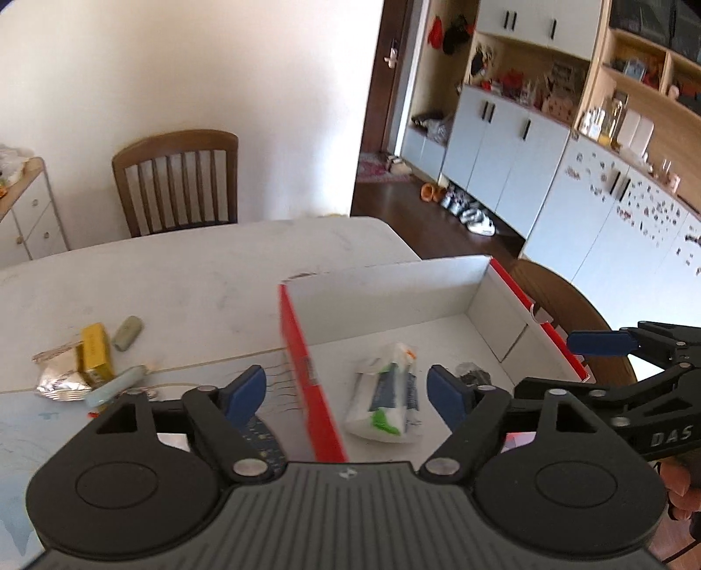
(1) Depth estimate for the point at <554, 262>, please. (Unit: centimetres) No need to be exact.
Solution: 172
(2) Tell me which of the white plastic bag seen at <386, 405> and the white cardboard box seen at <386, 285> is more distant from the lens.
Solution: white cardboard box
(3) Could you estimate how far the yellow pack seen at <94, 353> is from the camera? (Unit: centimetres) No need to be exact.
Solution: 31
